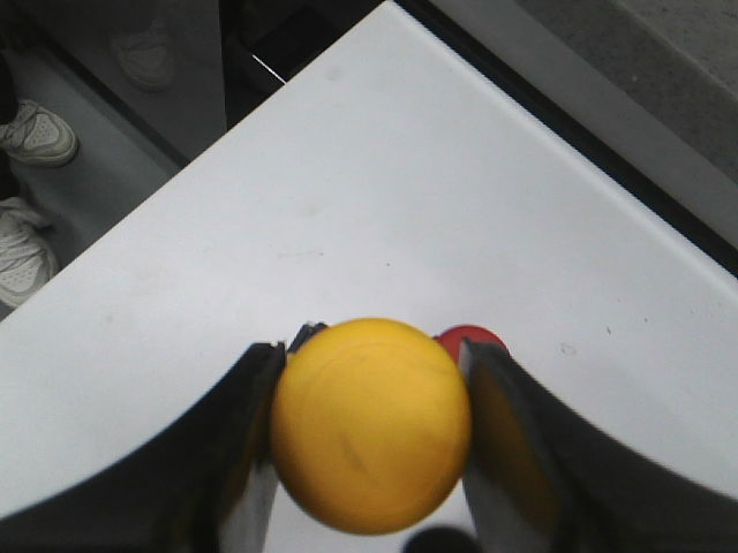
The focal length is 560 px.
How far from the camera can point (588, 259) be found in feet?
1.139

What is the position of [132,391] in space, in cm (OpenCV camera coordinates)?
(-11.5, 6.8, 27.4)

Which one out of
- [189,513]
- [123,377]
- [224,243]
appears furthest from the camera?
[224,243]

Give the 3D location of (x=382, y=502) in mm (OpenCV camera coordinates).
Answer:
(2, 43, 98)

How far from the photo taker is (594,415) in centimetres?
31.5

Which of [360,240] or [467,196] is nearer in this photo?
[360,240]

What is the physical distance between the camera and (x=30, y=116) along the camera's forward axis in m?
0.953

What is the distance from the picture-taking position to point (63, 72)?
103.8 cm

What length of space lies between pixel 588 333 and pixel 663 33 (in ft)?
0.540

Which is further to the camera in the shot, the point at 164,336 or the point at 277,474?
the point at 164,336

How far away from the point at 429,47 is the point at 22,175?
2.821 feet

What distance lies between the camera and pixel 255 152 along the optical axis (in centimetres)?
33.0

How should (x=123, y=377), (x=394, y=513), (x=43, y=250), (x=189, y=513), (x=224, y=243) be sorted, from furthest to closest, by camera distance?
(x=43, y=250), (x=224, y=243), (x=123, y=377), (x=394, y=513), (x=189, y=513)

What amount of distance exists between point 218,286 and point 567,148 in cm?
23.8

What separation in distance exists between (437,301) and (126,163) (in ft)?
2.779

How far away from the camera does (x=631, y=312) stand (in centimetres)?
34.0

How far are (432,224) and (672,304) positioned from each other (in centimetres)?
15.5

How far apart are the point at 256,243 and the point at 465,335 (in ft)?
0.436

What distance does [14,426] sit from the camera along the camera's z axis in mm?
260

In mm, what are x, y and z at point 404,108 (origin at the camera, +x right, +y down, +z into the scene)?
(22, -90, 360)

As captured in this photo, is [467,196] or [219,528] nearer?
[219,528]

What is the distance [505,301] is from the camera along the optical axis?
1.077ft

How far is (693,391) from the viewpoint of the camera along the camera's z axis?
33.1 centimetres
